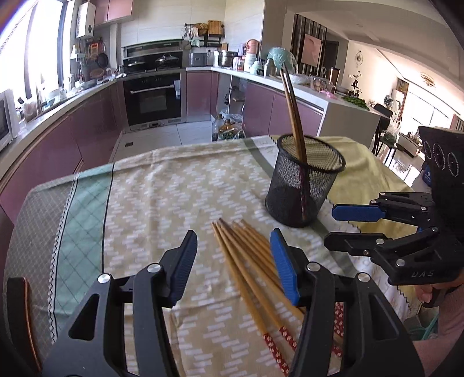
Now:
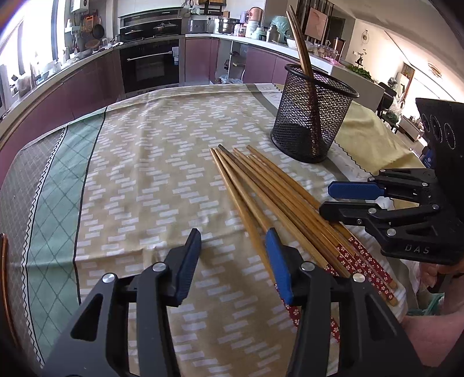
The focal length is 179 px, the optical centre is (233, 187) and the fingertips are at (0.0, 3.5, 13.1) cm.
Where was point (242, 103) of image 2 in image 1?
[239, 165]
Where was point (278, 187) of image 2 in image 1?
[268, 257]
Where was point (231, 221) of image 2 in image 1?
[229, 288]
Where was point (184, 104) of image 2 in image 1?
[186, 167]
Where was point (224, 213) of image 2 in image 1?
[224, 282]
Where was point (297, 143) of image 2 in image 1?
[288, 213]
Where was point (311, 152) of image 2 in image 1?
[300, 219]
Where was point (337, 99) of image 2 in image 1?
[325, 177]
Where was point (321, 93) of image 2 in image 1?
[310, 173]
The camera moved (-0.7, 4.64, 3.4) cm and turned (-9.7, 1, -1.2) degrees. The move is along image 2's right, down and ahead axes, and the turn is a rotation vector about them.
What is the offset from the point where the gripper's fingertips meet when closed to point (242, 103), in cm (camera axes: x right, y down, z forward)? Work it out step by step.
Same point in image 1: (239, 165)
Lens distortion: too large to triangulate
Depth ≈ 27.7 cm
Right of the camera ≈ 1.5 cm
Down from the camera ≈ -14.1 cm
From the fingertips = (right, down, depth) - fingertips = (1.5, -14.1, 27.7) - (0.0, 3.5, 13.1) = (1.5, -17.6, 14.6) cm
Between the fingers? no
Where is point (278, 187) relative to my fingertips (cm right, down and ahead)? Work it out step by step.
Same point in image 1: (268, 257)
Lens distortion: too large to triangulate
Depth ≈ 16.3 cm
Right of the camera = (x - centre x) · depth / focal length = (278 - 233) · 16.3 / 179 = 4.1 cm
Down from the camera = (y - centre y) · depth / focal length = (187 - 187) · 16.3 / 179 = 0.0 cm
From the fingertips = (right, down, depth) - fingertips = (4.1, 0.0, 16.3) - (0.0, 3.5, 13.1) = (4.1, -3.5, 3.2) cm
Between the fingers? no
